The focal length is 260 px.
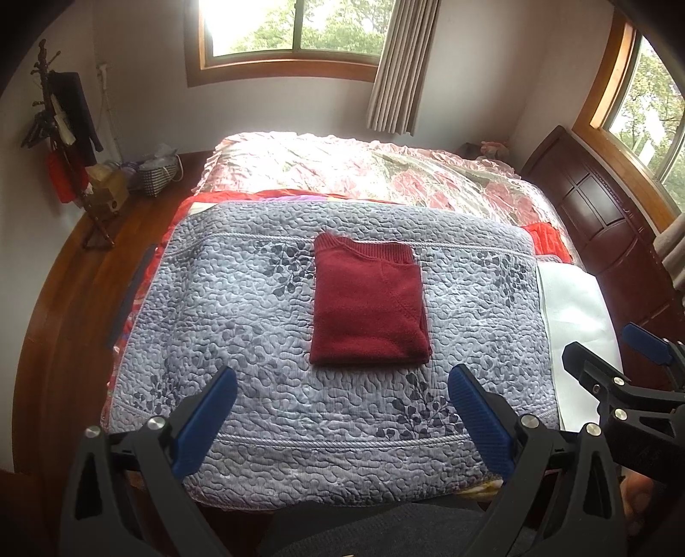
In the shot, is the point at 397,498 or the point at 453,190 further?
the point at 453,190

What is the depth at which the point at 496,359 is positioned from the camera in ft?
1.769

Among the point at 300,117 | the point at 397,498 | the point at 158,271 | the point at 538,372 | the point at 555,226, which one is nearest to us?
the point at 397,498

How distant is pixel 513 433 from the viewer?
70 millimetres

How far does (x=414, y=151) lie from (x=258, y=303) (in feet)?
4.456

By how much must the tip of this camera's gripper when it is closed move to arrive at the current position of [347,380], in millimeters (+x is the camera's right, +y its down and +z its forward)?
(10, 138, 363)

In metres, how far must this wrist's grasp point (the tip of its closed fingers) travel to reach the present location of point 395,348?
0.390

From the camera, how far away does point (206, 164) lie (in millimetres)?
1229

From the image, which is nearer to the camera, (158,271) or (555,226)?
(158,271)

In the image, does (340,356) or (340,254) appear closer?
(340,356)

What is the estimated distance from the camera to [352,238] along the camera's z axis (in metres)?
0.674

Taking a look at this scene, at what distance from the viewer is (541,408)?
48.4cm

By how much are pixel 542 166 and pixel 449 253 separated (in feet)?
4.732

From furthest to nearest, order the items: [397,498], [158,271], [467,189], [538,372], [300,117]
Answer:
[300,117], [467,189], [158,271], [538,372], [397,498]

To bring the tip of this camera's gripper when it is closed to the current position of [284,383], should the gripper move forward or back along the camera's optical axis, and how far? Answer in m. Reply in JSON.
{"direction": "forward", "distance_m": 0.344}

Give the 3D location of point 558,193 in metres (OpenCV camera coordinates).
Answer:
(1.347, -0.612, 1.140)

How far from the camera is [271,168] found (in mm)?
1162

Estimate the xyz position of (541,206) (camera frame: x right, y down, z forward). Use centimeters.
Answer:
(110.3, -47.0, 109.3)

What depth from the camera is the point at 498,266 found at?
2.144 feet

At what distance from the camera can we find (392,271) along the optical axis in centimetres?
59.1

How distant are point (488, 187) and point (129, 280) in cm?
225.3

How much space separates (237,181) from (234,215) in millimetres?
534

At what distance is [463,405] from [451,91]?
2.169 m

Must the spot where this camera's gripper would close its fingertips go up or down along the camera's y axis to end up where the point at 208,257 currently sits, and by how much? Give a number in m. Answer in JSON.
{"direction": "up", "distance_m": 0.123}

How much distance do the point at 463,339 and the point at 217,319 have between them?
0.556 m

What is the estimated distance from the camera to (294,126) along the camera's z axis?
5.808ft

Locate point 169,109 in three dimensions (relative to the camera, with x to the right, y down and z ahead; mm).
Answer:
(-1442, -1514, 1435)
